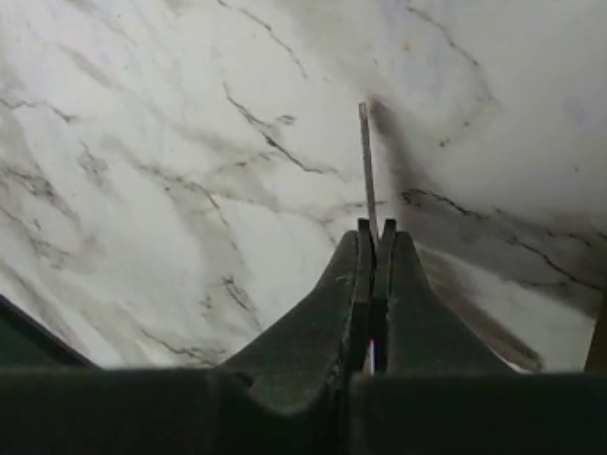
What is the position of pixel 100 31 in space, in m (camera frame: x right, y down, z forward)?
(-0.052, -0.051, 0.186)

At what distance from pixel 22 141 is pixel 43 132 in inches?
0.71

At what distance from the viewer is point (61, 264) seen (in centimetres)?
29.9

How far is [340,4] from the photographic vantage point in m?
0.130

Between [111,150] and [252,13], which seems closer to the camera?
[252,13]

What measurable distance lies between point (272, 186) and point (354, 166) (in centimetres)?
3.0

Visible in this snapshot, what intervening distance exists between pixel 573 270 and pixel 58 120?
167 millimetres

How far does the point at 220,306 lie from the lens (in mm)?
234

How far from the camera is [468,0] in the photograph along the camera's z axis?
0.111 meters

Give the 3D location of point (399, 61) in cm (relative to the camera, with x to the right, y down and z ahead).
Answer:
(1.8, -3.1, 12.9)

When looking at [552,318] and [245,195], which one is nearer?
[552,318]

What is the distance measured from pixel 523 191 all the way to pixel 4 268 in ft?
0.928

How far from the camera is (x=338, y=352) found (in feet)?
0.284

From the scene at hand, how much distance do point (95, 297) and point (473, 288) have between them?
18.7 cm

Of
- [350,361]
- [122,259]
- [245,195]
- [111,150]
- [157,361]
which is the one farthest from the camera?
[157,361]

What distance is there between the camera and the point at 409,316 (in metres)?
0.096

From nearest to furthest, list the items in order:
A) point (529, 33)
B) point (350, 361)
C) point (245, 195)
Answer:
point (350, 361), point (529, 33), point (245, 195)

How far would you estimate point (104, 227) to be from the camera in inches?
9.97

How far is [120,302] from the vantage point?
0.283 metres

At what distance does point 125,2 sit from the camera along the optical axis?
0.564 ft

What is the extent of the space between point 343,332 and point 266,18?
7.8 centimetres

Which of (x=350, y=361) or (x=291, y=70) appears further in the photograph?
(x=291, y=70)

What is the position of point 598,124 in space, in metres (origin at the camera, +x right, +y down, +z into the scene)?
(0.049, -0.017, 0.109)
